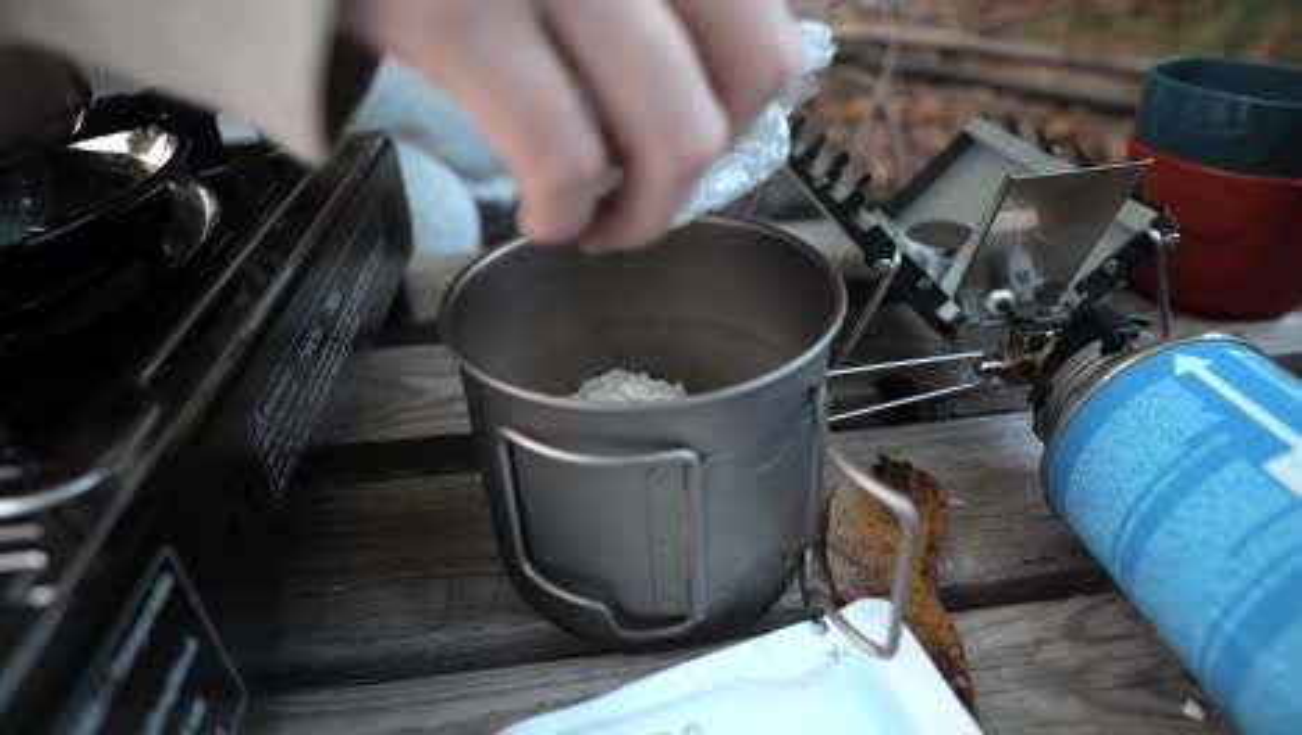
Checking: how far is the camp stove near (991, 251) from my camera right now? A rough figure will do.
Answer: Around 0.42 m
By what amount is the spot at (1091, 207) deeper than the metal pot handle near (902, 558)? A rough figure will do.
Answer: Around 0.10 m
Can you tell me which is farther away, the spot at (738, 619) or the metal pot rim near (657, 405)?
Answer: The spot at (738, 619)
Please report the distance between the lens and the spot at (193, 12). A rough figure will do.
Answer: Around 0.24 m
